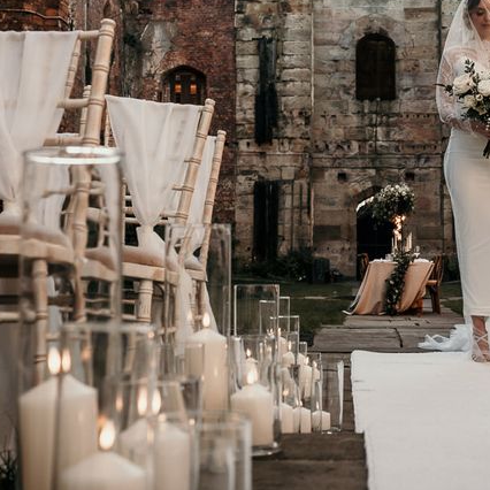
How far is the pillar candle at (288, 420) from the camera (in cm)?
302.7
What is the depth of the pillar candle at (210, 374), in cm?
241.8
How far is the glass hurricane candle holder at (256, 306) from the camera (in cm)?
306.6
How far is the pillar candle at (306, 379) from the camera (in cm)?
336.1
